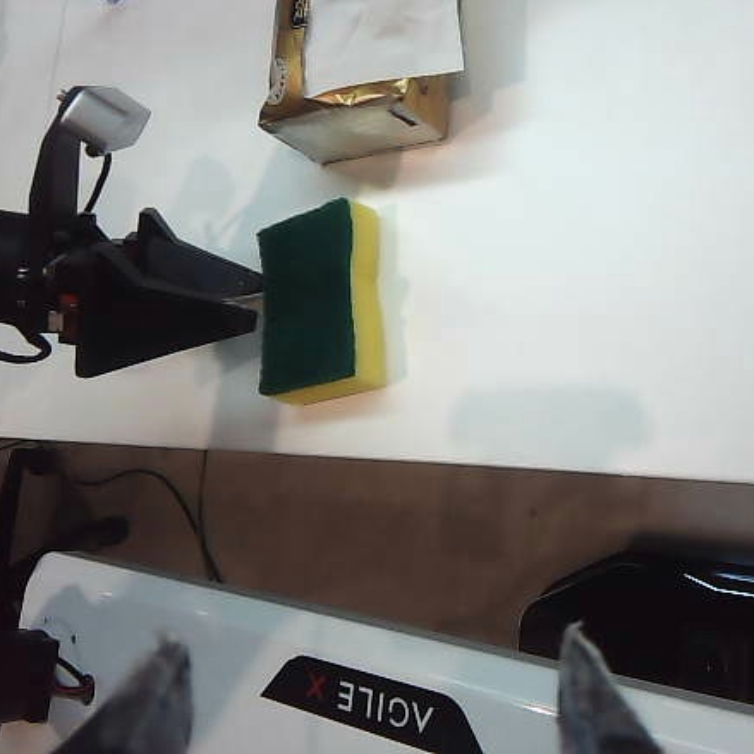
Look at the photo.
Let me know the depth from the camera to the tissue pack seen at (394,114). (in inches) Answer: 16.0 inches
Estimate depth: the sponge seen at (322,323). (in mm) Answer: 423 millimetres
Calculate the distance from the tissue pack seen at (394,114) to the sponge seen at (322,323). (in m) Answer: 0.117 metres
